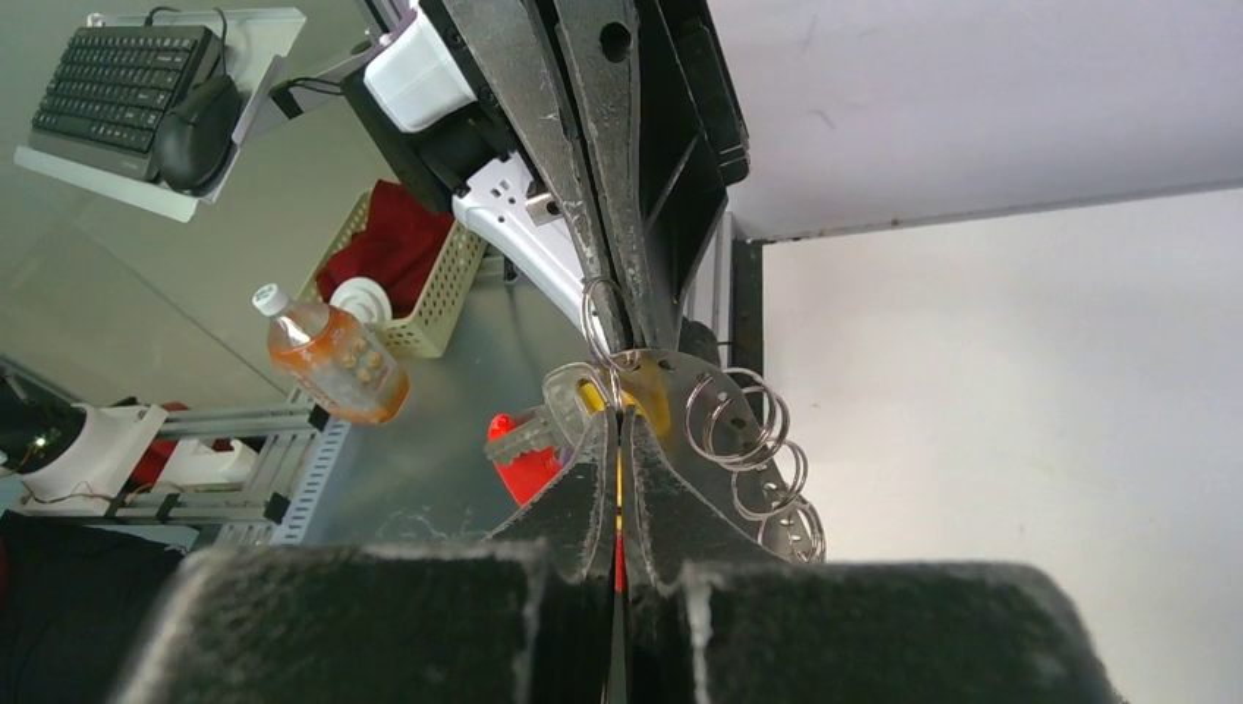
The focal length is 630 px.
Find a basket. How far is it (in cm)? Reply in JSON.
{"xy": [412, 336], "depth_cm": 76.4}
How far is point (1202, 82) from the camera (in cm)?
60.9
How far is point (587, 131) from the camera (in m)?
0.16
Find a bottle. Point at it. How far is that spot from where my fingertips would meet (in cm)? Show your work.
Where the fingertips would meet: at (619, 424), depth ≈ 14.9 cm
Bottle: at (330, 352), depth ≈ 66.1 cm
Ahead = object depth − fingertip depth = 66.1 − 14.9 = 51.2 cm
Right of the fingertips ≈ -30.9 cm
Down from the fingertips ≈ -1.6 cm
Distance = √(ahead² + right² + down²) = √(51.2² + (-30.9)² + (-1.6)²) = 59.8 cm
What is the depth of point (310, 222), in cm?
115.8
